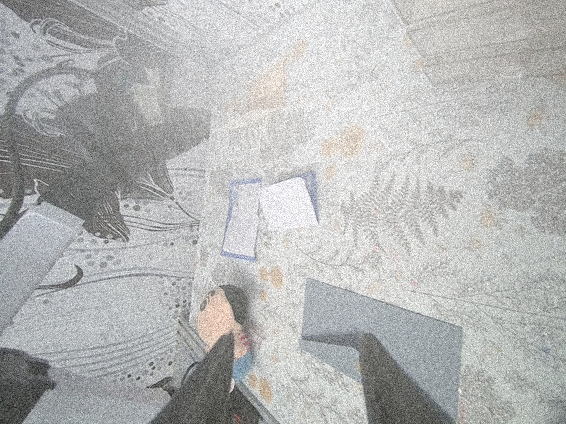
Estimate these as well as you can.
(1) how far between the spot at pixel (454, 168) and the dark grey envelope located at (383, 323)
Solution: 197 mm
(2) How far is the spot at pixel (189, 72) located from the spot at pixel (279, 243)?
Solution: 562 mm
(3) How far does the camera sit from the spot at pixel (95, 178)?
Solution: 354 mm
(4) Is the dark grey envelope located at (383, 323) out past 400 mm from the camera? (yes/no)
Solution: No
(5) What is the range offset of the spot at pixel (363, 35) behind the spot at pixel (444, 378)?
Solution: 99 mm
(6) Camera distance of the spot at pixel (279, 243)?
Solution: 458 mm
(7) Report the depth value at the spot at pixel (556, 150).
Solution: 198 mm
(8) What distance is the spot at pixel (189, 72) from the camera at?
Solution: 702 mm
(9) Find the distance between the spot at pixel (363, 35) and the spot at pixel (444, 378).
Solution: 431 mm
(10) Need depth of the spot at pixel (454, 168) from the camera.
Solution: 254 mm
